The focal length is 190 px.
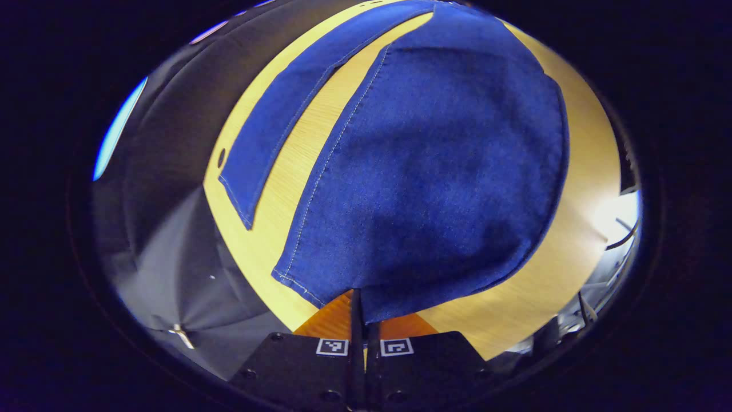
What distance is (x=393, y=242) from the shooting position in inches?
4.87

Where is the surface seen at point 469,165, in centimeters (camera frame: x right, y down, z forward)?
(6.6, -3.1, 9.9)

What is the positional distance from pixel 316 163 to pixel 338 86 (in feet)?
0.361

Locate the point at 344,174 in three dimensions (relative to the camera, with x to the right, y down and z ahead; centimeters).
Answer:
(-1.6, -3.1, 14.4)

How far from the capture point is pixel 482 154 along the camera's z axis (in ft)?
0.311

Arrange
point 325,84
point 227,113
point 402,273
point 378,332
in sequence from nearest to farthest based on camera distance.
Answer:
point 378,332 < point 402,273 < point 325,84 < point 227,113

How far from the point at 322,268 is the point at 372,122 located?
14.8cm

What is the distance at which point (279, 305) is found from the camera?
20.7cm

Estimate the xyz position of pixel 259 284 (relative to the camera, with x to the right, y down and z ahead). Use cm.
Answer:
(-16.4, 13.3, 22.8)

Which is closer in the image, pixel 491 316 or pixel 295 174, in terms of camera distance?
pixel 491 316

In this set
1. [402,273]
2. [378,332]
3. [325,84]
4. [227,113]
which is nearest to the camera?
[378,332]

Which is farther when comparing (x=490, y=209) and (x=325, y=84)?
(x=325, y=84)

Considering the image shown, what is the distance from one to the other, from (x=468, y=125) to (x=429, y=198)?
0.215 feet

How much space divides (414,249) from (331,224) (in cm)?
7.0

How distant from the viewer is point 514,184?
0.276 feet

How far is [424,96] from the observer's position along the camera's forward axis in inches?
4.38

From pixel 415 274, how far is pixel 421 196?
6.0 cm

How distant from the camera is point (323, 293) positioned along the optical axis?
0.497ft

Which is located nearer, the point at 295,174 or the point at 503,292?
the point at 503,292

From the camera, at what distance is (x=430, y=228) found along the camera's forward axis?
0.368 feet

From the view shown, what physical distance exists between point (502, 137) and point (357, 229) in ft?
0.426

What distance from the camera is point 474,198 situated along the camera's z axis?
98mm

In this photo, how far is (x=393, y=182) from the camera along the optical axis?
0.410 feet
